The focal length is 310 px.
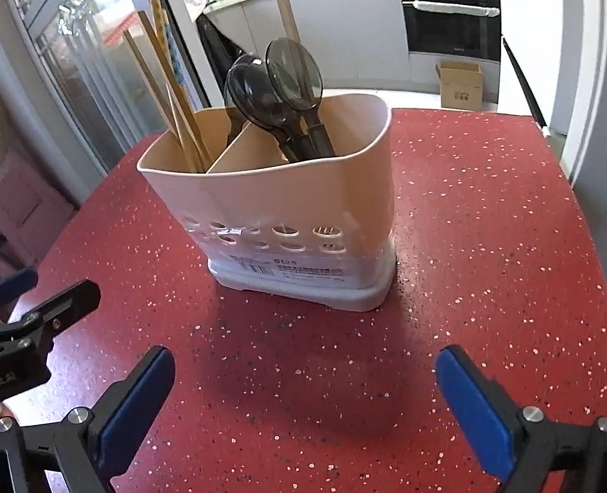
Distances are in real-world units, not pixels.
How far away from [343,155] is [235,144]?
0.219 feet

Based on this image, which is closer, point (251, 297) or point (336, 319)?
point (336, 319)

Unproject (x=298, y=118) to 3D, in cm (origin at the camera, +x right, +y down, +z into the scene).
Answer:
(-0.3, -7.9, 18.0)

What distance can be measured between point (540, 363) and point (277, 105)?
0.787ft

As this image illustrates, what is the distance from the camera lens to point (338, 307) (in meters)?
0.22

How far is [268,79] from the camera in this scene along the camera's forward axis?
0.560 feet

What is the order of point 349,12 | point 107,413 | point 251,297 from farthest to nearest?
point 349,12 → point 251,297 → point 107,413

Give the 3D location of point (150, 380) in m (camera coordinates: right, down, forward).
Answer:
(-0.050, 0.043, 0.086)

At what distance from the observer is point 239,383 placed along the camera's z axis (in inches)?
7.88

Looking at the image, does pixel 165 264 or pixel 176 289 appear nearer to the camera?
pixel 176 289

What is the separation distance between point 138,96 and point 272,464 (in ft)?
2.74

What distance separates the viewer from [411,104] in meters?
1.49

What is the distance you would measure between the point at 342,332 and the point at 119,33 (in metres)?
0.81

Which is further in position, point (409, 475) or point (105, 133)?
point (105, 133)

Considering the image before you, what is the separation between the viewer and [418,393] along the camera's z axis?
168 millimetres

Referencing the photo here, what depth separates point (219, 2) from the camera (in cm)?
141.9

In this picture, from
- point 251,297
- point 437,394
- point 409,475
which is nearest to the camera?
point 409,475

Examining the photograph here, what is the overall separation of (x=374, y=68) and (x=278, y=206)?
182.4cm

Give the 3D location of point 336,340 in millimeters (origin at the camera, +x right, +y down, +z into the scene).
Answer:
(22, 64, 206)

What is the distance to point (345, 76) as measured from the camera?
5.640 ft

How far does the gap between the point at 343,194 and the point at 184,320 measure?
18.3cm

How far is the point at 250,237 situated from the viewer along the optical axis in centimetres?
18.5

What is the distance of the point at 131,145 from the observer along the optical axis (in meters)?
0.74
